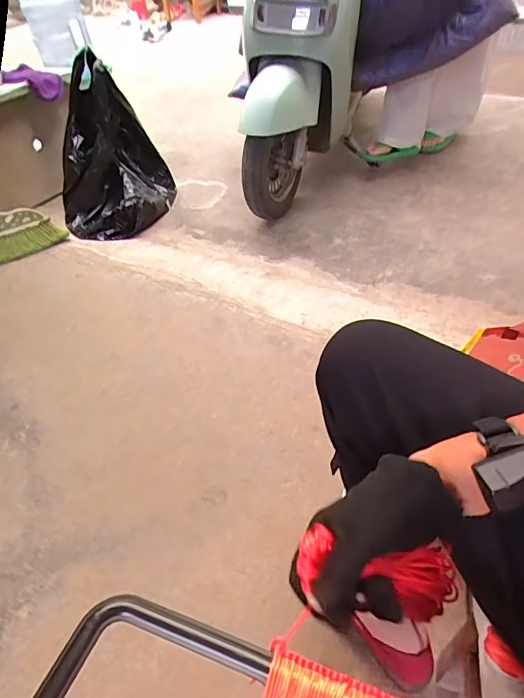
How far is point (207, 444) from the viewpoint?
39.12 inches

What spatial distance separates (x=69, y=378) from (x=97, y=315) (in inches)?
9.43

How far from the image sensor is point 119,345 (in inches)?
48.45

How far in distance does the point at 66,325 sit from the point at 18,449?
41.1cm

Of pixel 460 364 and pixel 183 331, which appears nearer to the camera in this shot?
pixel 460 364

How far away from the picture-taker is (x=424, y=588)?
13.66 inches

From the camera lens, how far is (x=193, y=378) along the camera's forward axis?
1.14 metres

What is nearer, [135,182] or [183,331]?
[183,331]

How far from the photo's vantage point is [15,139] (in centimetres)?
175.0

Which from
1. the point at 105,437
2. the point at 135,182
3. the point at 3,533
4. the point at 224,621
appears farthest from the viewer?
the point at 135,182

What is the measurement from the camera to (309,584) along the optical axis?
1.055ft

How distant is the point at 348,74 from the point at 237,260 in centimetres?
90.4

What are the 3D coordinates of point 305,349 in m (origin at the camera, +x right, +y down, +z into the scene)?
(0.108, 0.001, 1.156)

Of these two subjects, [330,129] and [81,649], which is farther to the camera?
[330,129]

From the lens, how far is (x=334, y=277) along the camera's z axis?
1421 mm

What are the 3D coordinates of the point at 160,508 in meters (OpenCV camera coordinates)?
(-0.198, 0.311, 0.897)

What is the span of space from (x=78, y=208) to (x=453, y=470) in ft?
5.77

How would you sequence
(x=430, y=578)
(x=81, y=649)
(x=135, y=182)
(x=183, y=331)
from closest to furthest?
(x=81, y=649)
(x=430, y=578)
(x=183, y=331)
(x=135, y=182)

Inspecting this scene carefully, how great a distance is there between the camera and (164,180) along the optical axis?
1831 mm

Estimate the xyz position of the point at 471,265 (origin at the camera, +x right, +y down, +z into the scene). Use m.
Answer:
(0.609, -0.244, 1.338)

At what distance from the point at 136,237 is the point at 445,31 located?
1203 mm

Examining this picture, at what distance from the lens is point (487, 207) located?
1.47 meters

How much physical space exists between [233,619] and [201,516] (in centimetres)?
18.8
